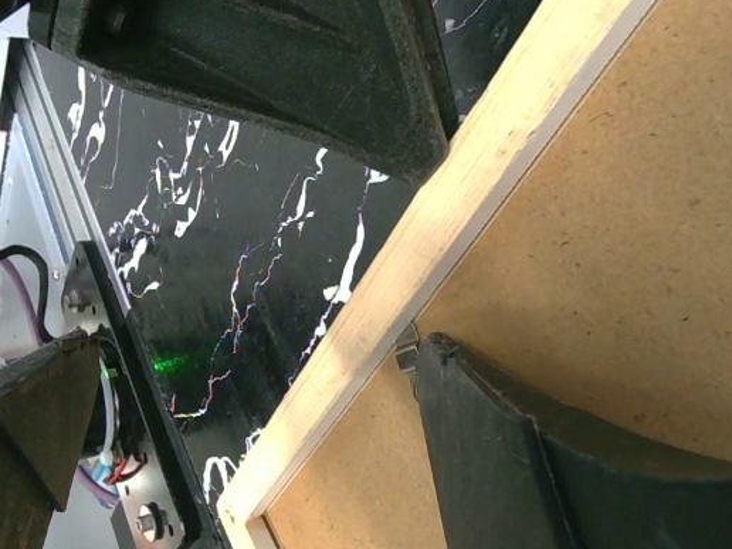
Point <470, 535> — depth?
11.2 centimeters
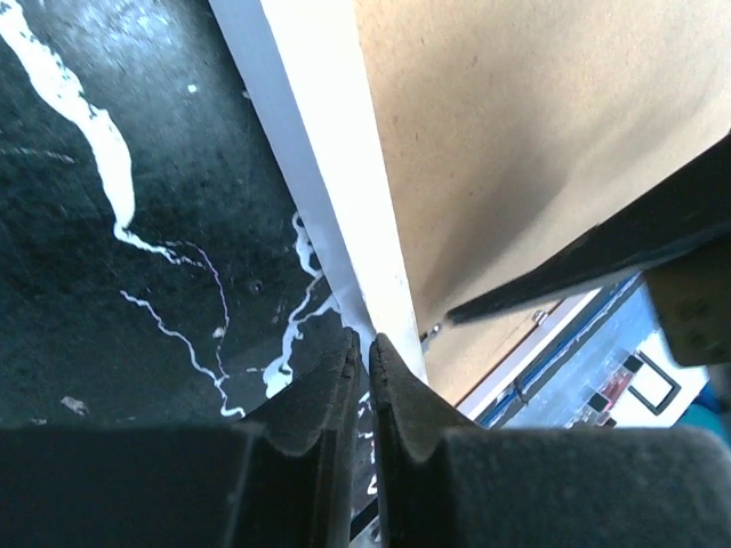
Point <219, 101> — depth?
9.6 centimeters
